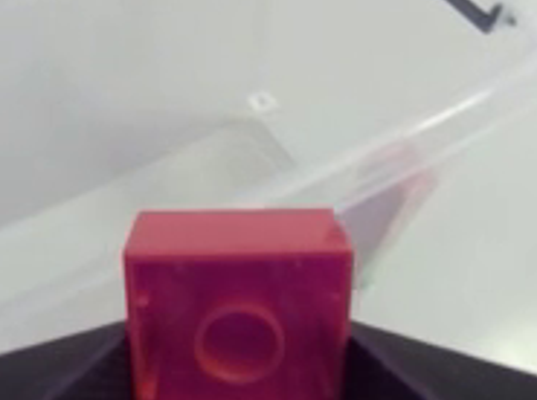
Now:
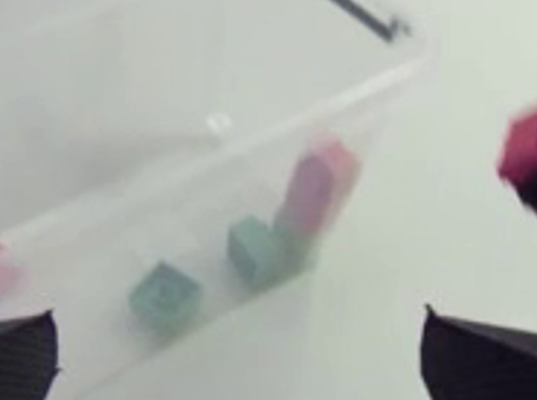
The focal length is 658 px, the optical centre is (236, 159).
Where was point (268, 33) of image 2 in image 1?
[331, 5]
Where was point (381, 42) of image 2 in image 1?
[477, 29]
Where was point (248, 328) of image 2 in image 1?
hidden
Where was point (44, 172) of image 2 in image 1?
[54, 161]
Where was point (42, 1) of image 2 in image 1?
out of view
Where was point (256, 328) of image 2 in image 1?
hidden
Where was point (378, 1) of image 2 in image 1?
out of view
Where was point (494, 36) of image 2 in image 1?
out of view
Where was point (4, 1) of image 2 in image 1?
out of view
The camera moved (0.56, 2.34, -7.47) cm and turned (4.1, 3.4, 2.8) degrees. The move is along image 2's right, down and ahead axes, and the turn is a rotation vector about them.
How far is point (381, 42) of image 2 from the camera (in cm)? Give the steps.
Match in image 1: (477, 29)
Lens distortion: too large to triangulate
Depth ≈ 34.0 cm
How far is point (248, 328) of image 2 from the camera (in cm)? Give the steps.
Match in image 1: hidden, so can't triangulate
Depth ≈ 39.4 cm
